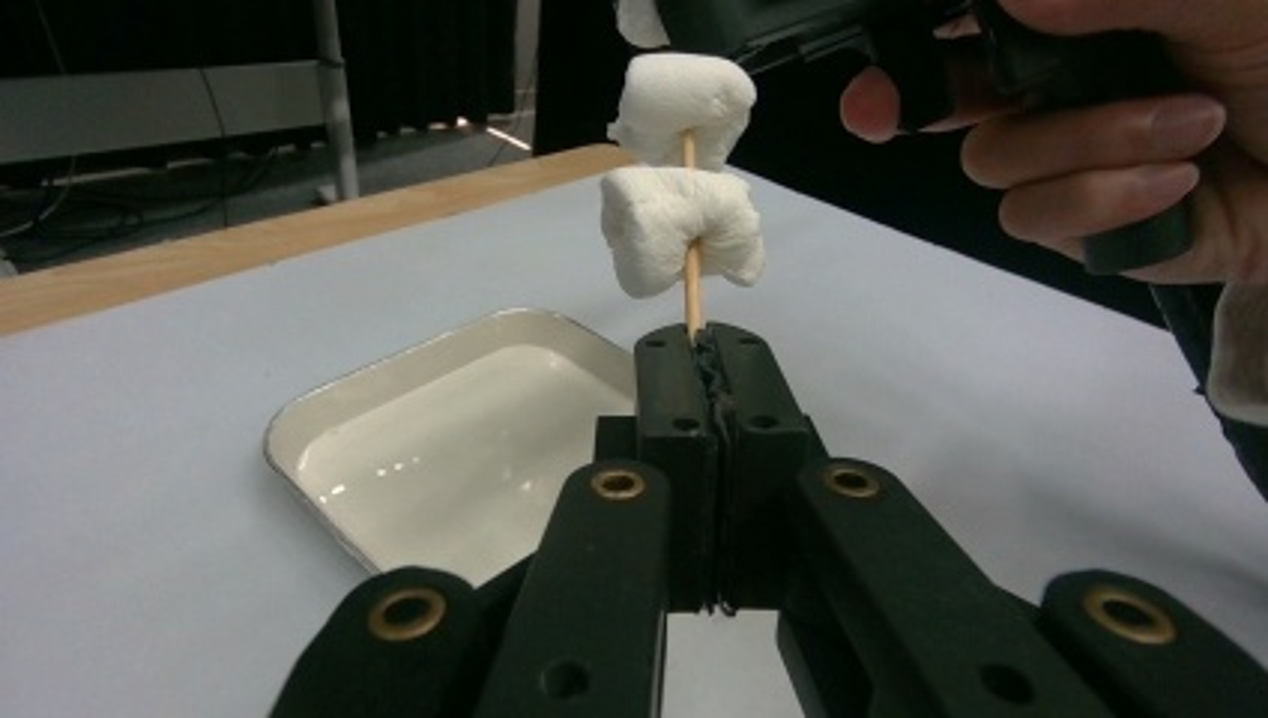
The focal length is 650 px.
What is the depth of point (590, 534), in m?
0.063
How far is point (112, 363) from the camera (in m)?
0.283
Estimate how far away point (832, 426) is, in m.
0.315
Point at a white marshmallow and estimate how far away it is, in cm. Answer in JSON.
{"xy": [689, 91], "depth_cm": 10.8}
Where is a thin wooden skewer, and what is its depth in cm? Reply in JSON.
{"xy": [689, 136], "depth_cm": 11.6}
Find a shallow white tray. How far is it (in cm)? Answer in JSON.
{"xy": [429, 450], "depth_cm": 26.4}
